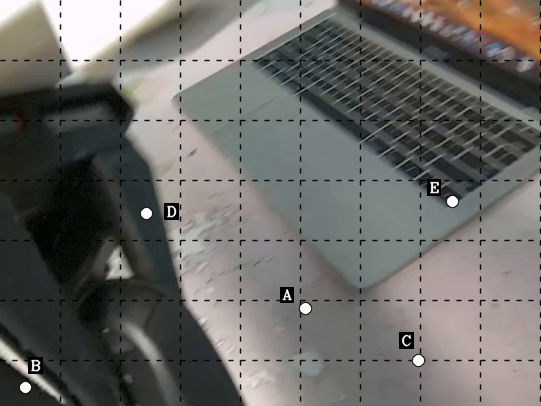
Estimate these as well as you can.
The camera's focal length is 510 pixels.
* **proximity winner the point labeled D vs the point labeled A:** point labeled D
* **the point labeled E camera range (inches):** 15.2
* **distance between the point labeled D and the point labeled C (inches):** 9.5
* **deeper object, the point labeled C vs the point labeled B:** point labeled C
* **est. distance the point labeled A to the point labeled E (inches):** 5.2
